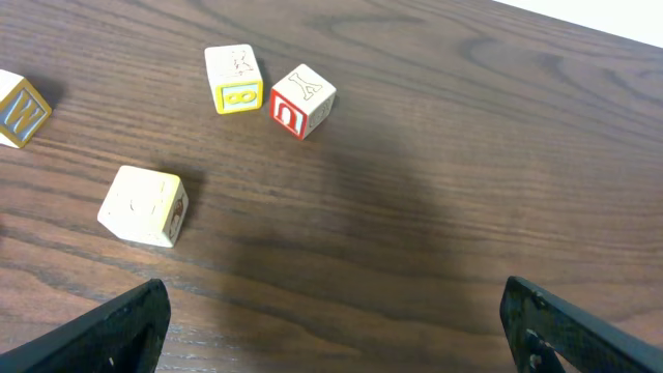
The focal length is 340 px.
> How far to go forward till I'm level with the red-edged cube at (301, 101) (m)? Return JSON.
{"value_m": 0.136}
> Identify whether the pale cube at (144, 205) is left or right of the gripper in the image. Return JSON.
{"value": "left"}
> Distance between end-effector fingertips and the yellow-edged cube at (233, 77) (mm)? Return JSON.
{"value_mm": 159}
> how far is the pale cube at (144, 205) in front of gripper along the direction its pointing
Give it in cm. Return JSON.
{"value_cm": 6.8}
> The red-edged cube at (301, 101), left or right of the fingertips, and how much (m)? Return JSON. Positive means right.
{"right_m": -0.017}
